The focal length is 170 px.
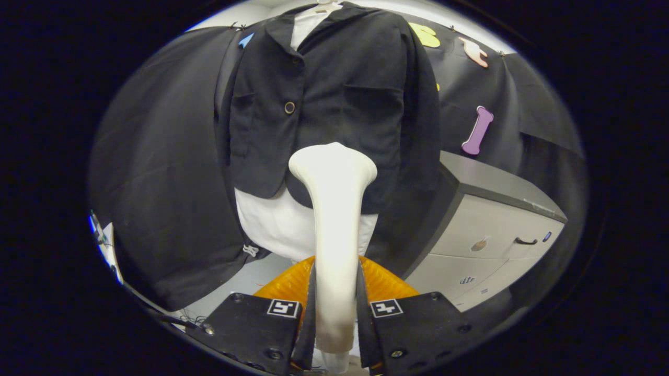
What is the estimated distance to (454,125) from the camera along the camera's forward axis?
1.932 feet

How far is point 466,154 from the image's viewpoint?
649 mm

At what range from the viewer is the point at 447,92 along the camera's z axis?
0.507 metres

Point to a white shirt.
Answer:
(277, 224)

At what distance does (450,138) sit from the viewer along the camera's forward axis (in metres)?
0.630

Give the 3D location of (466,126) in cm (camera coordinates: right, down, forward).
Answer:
(61.3, -35.8, 57.3)

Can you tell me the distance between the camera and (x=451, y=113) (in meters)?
0.561

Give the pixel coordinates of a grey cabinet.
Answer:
(491, 230)

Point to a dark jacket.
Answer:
(334,99)

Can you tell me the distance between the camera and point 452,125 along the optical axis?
59.3 cm

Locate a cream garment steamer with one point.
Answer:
(334, 209)

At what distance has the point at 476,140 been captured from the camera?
59.6 centimetres

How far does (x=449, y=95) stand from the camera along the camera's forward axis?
51.4 cm
